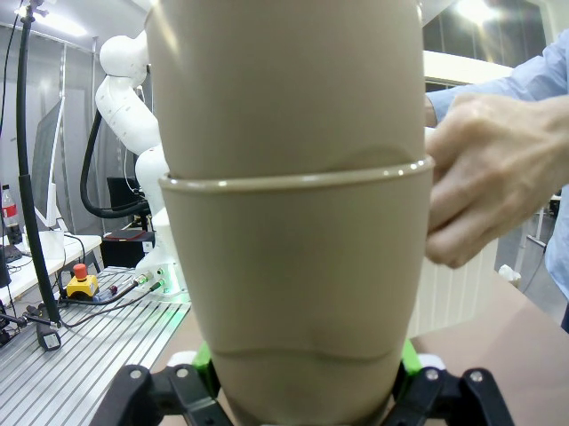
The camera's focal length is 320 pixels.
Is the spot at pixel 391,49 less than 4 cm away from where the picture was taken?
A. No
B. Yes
A
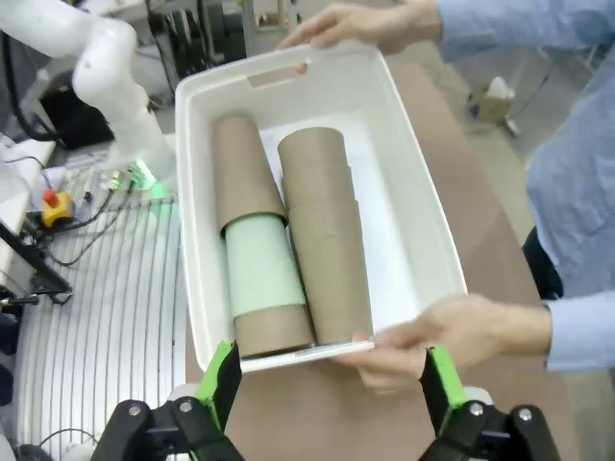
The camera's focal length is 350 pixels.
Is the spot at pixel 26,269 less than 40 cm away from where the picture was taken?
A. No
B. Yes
A
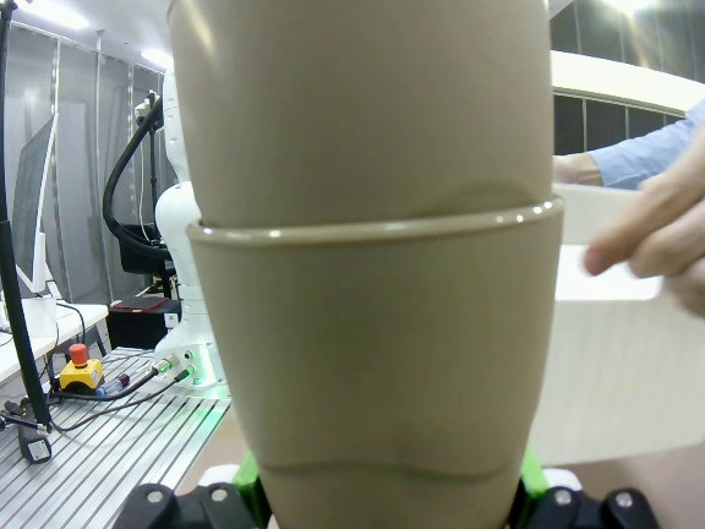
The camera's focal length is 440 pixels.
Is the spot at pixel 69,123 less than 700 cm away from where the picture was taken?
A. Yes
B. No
A
